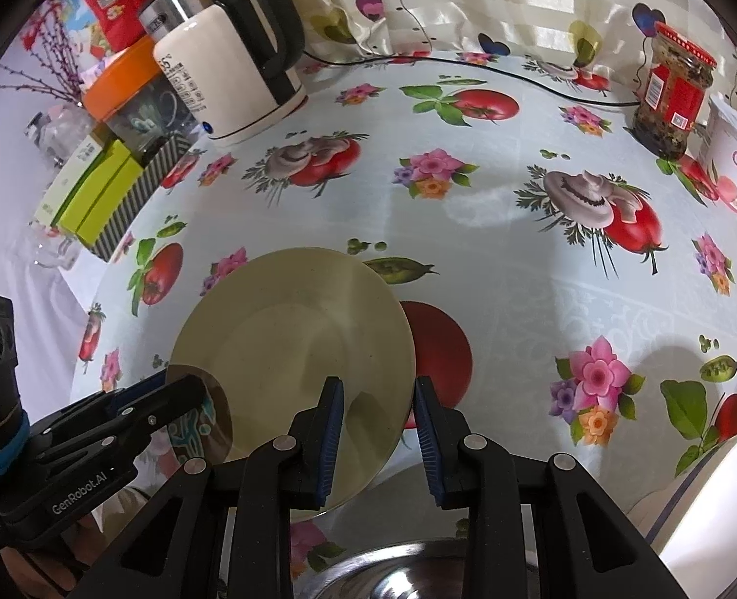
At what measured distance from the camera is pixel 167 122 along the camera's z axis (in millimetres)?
359

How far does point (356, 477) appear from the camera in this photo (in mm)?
106

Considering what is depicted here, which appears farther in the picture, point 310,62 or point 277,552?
point 310,62

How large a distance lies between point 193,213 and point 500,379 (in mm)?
307

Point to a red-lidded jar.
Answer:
(672, 99)

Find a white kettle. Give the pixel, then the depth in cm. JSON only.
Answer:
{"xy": [229, 74], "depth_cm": 22.8}

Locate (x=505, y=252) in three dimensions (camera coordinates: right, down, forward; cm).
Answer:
(7.9, -2.7, 15.9)

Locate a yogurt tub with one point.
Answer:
[736,167]

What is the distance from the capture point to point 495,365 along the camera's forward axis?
136 mm

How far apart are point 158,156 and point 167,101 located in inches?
5.35

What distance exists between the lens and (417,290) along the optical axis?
0.164 m

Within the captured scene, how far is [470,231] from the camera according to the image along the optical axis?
0.171 metres

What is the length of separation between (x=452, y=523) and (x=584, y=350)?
0.358ft

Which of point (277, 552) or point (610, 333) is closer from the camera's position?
point (277, 552)

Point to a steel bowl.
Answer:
(424, 576)

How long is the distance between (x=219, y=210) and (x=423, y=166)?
0.187 metres

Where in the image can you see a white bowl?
(716,522)

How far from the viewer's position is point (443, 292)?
0.521ft

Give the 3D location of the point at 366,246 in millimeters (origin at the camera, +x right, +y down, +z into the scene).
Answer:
(-2, -33, 185)

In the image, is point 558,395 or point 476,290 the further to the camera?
point 476,290

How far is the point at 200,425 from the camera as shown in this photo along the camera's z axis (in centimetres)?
13.8

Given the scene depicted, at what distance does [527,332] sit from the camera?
0.138 m
